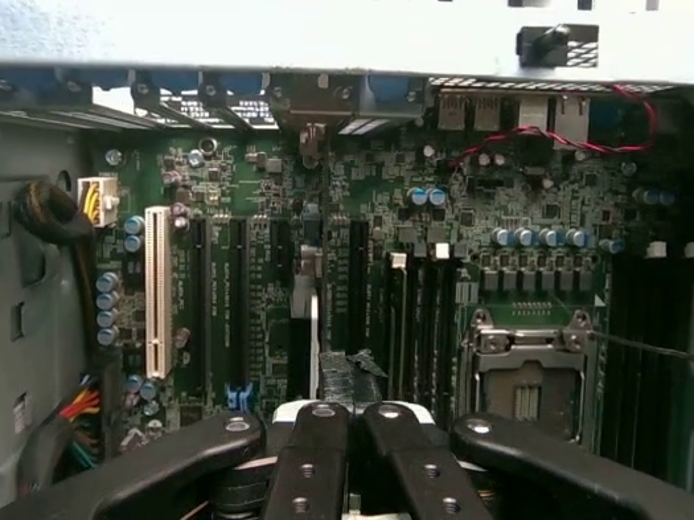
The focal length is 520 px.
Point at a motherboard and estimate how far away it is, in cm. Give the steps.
Position in the image: (431, 254)
Edge pixels: (99, 270), (609, 271)
Span in the image = sqrt((609 - 99)^2 + (271 - 270)^2) = 510 px
True span ≈ 27.2 cm
Distance from the camera = focal length * true span / span in the image = 520 * 27.2 / 510 = 27.7 cm
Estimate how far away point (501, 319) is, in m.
0.280
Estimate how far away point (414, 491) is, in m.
0.077
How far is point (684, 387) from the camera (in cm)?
28.7
